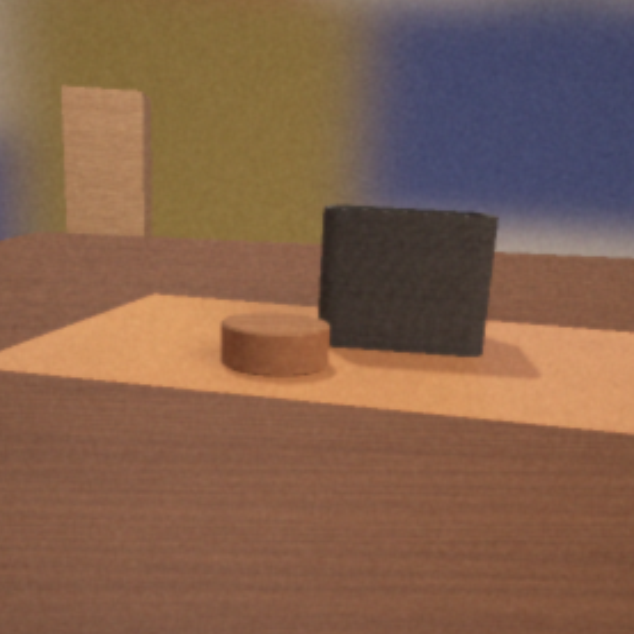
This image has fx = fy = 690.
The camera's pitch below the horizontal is 11°.
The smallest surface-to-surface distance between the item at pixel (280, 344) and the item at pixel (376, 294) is 23 mm.
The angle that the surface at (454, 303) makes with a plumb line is 0°.
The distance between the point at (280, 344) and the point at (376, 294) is 83 mm.
